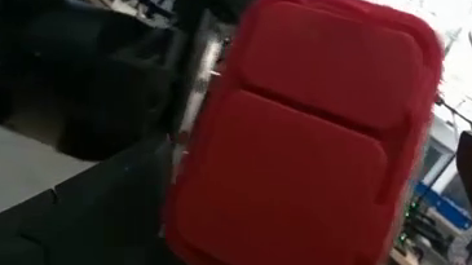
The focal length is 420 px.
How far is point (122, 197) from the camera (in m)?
0.080
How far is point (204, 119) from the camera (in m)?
0.091
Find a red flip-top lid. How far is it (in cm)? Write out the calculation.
Pixel: (285, 208)
Opposite edges: (204, 108), (404, 188)
Apparent size = sqrt((404 - 204)^2 + (188 - 108)^2) = 215 px
True size ≈ 4.4 cm
Depth = focal length * true size / apparent size = 420 * 4.4 / 215 = 8.6 cm
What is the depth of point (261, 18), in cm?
9.2
